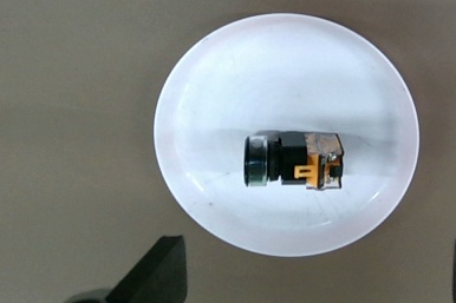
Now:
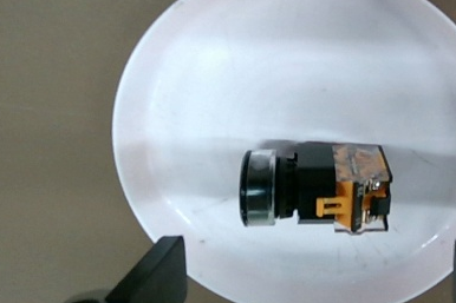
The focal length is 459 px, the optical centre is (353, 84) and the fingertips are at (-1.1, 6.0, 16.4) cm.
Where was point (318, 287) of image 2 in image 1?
[293, 233]
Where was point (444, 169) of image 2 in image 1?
[379, 149]
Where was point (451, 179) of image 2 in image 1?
[384, 157]
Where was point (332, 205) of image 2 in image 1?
[305, 171]
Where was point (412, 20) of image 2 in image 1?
[359, 51]
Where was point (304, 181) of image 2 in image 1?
[286, 155]
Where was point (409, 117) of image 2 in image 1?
[356, 114]
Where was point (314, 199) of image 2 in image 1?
[293, 167]
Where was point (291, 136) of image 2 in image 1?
[276, 127]
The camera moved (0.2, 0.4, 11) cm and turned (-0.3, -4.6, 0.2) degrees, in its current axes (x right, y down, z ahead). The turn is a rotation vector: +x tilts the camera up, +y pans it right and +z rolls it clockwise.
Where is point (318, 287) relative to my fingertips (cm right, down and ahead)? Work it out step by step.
Same point in image 1: (293, 233)
Lens distortion: small
Without the rotation = (293, 233) rotated by (0.3, 4.6, -0.2) degrees = (331, 229)
Parallax in y = 229 - 287 = -58 px
Pixels from centre = 229 - 84 = 145 px
Depth = (focal length * move down - pixels from centre * move ahead) / parallax = (459 * 0.4 - 145 * 11) / (-58) = (183.6 - 1595) / (-58) = -1411.4 / (-58) = 24.3 cm
Right of the camera = (x - centre x) * depth / focal length = (318 - 353) * 24.3 / 459 = -1.9 cm
Down from the camera = (y - centre y) * depth / focal length = (287 - 84) * 24.3 / 459 = 10.7 cm
From the fingertips = (right, down, depth) - fingertips = (-1.9, 10.7, 24.3) - (-1.1, 6.0, 16.4) = (-0.8, 4.7, 7.9) cm
Would the fingertips close on that exact spot? no
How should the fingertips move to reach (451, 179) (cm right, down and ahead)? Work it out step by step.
Same point in image 1: (384, 157)
Lens distortion: small
Without the rotation = (384, 157) rotated by (0.3, 4.6, -0.2) degrees = (422, 155)
Parallax in x = 422 - 451 = -29 px
Pixels from centre = 422 - 353 = 69 px
Depth = (focal length * move right - pixels from centre * move ahead) / parallax = (459 * 0.2 - 69 * 11) / (-29) = (91.8 - 759) / (-29) = -667.2 / (-29) = 23.0 cm
Right of the camera = (x - centre x) * depth / focal length = (451 - 353) * 23.0 / 459 = 4.9 cm
Down from the camera = (y - centre y) * depth / focal length = (179 - 84) * 23.0 / 459 = 4.8 cm
From the fingertips = (right, down, depth) - fingertips = (4.9, 4.8, 23.0) - (-1.1, 6.0, 16.4) = (6.0, -1.2, 6.6) cm
Would the fingertips close on that exact spot? no
